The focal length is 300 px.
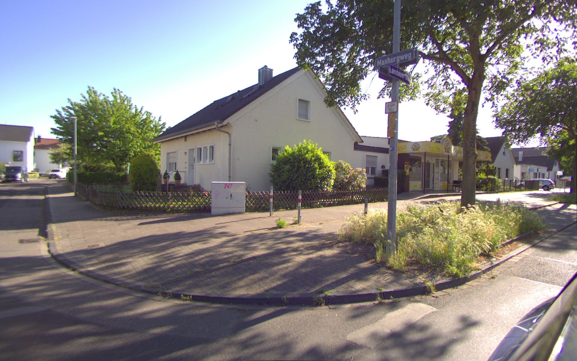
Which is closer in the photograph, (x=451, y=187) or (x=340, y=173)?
(x=340, y=173)

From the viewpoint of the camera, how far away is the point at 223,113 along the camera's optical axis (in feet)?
44.7

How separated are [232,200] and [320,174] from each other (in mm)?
4276

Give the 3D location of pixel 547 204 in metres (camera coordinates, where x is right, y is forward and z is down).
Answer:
(14.76, 16.77, 1.49)

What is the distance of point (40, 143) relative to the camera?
7150cm

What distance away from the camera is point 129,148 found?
919 inches

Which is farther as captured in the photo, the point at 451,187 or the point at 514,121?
the point at 451,187

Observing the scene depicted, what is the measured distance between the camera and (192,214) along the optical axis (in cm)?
979

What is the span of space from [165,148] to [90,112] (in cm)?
782

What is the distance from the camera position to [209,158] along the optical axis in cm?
1506

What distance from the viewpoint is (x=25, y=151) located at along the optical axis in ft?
188

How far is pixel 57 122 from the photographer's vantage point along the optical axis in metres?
21.2

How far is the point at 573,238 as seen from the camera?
7.84m

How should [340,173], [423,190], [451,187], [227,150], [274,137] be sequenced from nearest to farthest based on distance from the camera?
[227,150] < [274,137] < [340,173] < [423,190] < [451,187]

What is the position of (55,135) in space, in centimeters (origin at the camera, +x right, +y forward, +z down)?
(-1761, 2294, -305)

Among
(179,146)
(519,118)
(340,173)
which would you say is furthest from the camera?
(519,118)

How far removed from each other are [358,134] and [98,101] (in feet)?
64.0

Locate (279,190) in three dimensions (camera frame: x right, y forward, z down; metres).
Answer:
(-0.26, 13.52, 0.61)

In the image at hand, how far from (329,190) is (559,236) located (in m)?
7.48

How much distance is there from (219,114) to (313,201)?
5963 millimetres

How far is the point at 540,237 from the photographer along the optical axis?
7.90m

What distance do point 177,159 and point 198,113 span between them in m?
3.86

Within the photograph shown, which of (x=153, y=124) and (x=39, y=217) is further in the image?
(x=153, y=124)
